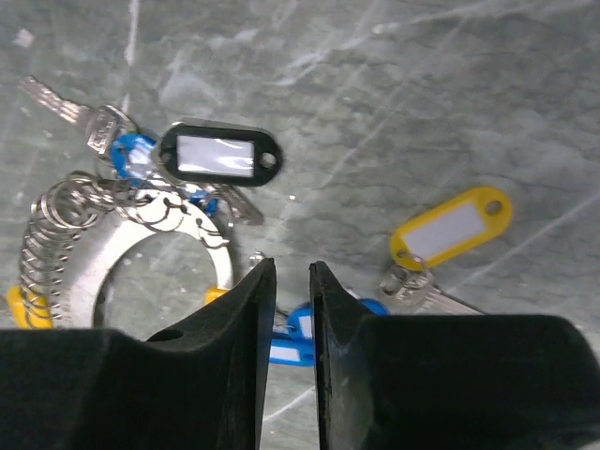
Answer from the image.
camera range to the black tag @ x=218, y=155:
147mm.
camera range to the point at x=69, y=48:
142mm.
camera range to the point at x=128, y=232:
174mm.
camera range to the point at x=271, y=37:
129mm.
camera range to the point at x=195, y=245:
172mm.
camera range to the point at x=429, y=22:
119mm.
